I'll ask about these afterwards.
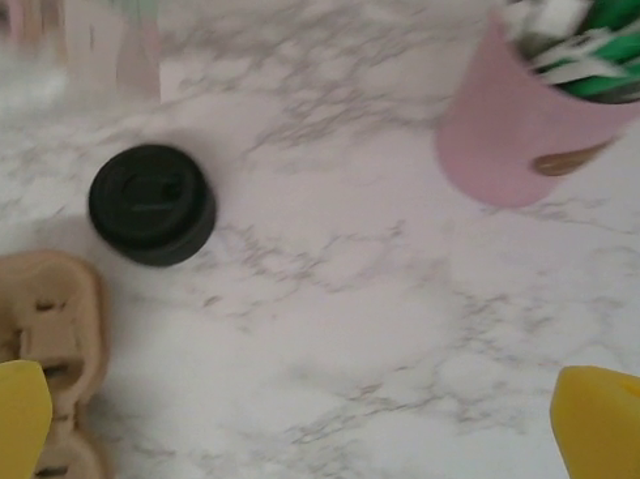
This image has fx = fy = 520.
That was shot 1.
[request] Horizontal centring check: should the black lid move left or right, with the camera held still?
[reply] Right
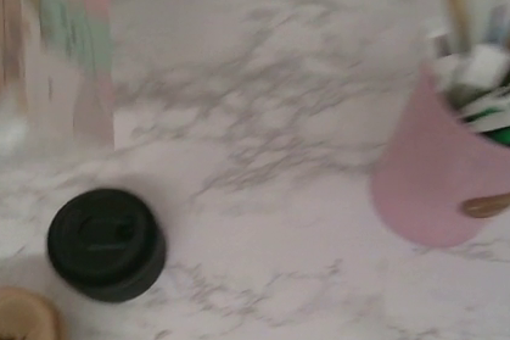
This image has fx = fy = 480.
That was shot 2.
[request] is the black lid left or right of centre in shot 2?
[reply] Left
